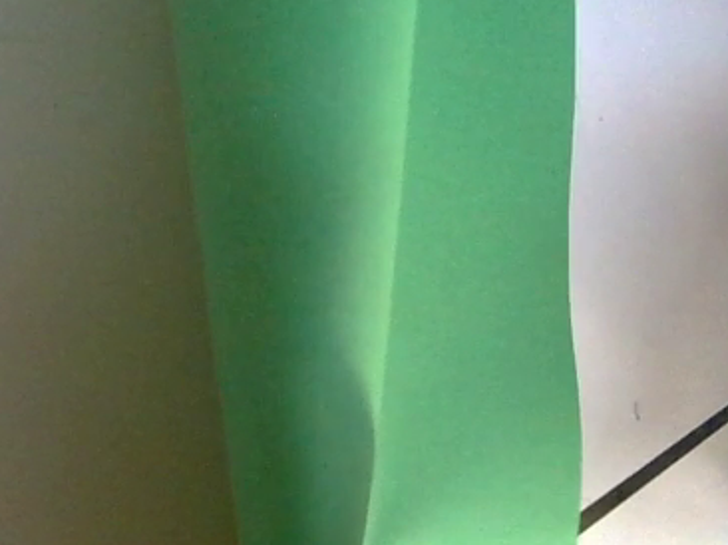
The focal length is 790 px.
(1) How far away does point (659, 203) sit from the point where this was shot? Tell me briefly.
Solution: Maybe 14.7 centimetres.
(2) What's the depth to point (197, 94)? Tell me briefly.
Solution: About 8.0 centimetres from the camera.
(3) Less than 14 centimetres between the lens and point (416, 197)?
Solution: yes
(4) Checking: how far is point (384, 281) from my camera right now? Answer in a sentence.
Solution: The depth is 9.6 centimetres.
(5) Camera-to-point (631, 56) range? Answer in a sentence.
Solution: It's 13.9 centimetres away.
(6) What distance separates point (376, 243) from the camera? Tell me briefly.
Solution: Depth: 9.3 centimetres.
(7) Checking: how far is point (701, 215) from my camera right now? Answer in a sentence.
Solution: The depth is 15.9 centimetres.
